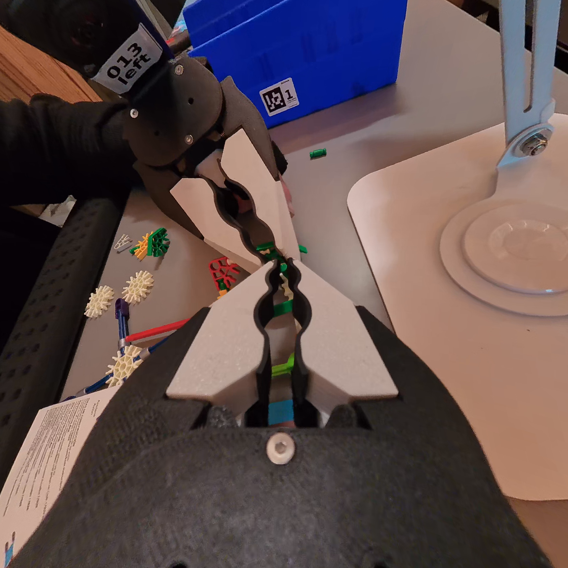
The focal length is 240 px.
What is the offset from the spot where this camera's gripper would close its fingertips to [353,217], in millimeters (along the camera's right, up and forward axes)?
(58, 42, 51)

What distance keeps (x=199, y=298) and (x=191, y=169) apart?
0.366 feet

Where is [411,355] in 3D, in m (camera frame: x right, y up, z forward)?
(0.040, -0.023, 0.075)

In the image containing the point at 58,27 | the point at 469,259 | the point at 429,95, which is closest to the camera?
the point at 58,27

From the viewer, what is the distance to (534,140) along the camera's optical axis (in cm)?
15.2

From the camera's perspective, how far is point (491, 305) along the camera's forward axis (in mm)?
140

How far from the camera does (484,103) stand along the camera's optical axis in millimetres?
213

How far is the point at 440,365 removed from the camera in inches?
5.34

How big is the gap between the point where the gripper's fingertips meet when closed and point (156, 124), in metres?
0.123

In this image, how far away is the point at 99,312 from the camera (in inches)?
10.39

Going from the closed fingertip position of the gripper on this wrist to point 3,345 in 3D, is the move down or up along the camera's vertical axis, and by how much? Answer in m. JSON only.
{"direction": "down", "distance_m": 0.086}

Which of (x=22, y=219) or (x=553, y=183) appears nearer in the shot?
(x=553, y=183)

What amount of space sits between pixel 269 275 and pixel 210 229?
2.79 inches

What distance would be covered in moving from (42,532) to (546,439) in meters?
0.178

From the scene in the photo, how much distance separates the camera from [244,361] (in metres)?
0.072

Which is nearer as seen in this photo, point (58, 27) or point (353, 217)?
point (58, 27)

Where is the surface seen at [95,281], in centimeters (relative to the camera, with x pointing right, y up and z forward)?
(-23.3, 0.3, 29.5)

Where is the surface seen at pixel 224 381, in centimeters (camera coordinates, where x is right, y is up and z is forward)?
(-1.7, -2.7, 6.7)

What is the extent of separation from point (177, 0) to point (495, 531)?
100.60 inches

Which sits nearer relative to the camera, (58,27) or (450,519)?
(450,519)

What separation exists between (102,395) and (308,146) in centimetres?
31.0

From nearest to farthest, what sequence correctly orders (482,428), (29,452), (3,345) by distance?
(482,428), (29,452), (3,345)

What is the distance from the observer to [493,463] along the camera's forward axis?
112mm

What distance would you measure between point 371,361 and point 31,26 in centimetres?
17.0

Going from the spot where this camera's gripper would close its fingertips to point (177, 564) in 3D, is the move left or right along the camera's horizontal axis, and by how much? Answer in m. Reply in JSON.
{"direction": "left", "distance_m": 0.017}

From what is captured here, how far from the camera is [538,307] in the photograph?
12.8 cm

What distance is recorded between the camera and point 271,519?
0.041 meters
